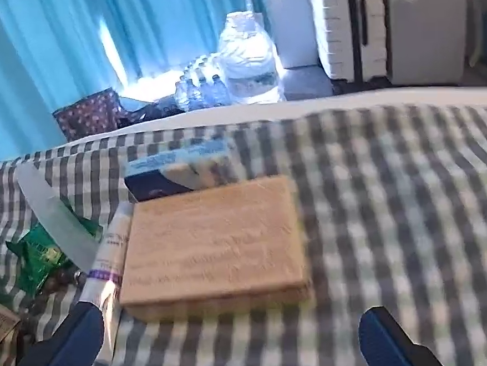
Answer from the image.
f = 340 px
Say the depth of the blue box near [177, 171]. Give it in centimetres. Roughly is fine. approximately 20 centimetres
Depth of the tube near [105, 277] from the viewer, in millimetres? approximately 206 millimetres
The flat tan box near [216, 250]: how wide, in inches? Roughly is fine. approximately 4 inches
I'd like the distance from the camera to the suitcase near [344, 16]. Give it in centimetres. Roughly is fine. approximately 116 centimetres
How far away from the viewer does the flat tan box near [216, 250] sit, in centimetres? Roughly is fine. approximately 18 centimetres
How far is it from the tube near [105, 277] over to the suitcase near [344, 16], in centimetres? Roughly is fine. approximately 137 centimetres
